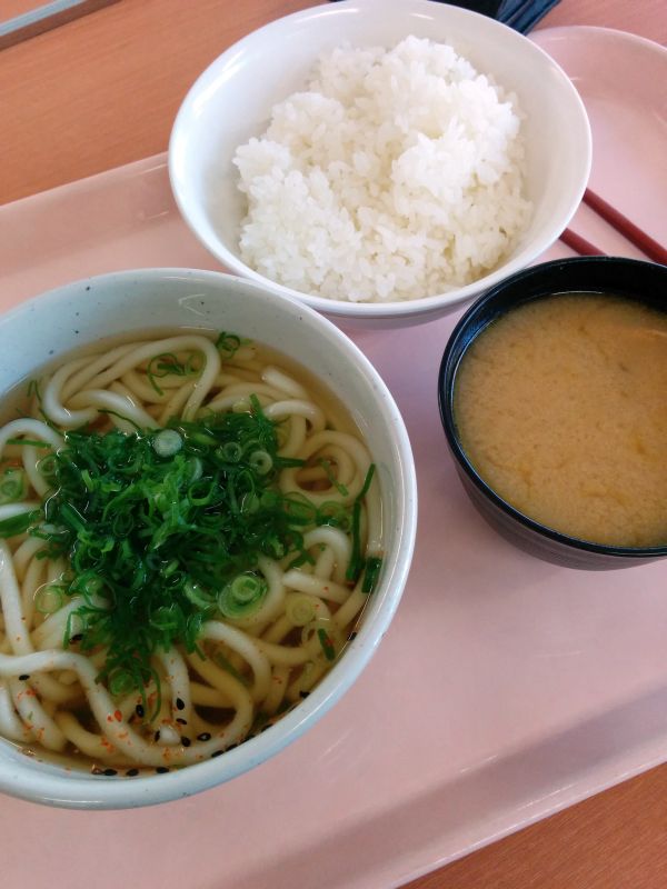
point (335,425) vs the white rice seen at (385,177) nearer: Point (335,425).
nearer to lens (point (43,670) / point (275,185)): Point (43,670).
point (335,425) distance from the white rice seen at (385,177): 10.5 cm.
